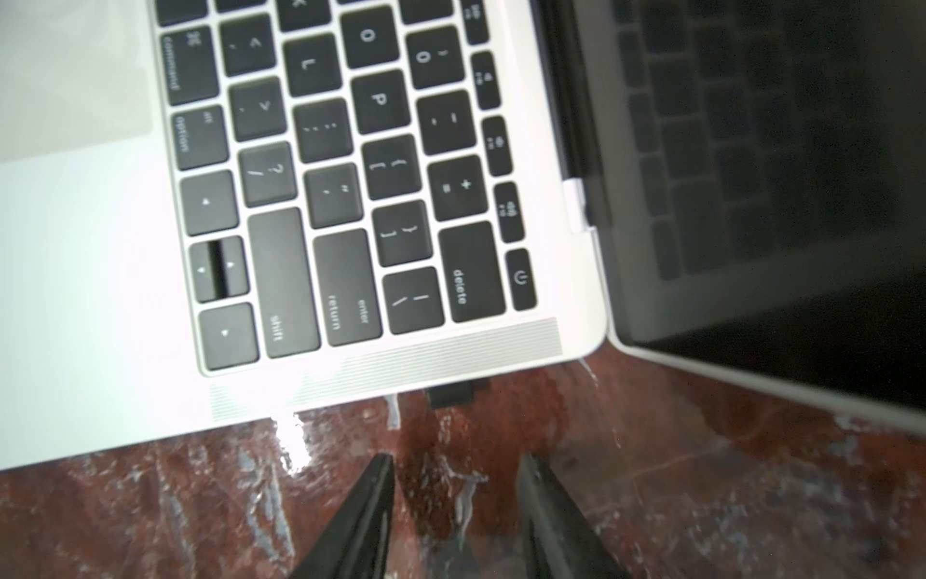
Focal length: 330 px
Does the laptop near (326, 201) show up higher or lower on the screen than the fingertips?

Higher.

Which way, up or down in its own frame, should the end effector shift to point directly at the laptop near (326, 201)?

Up.

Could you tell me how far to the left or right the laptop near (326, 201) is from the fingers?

Left by 4.0 cm.

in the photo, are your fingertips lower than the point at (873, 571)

No.

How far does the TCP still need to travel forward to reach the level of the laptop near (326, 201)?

3.5 cm.

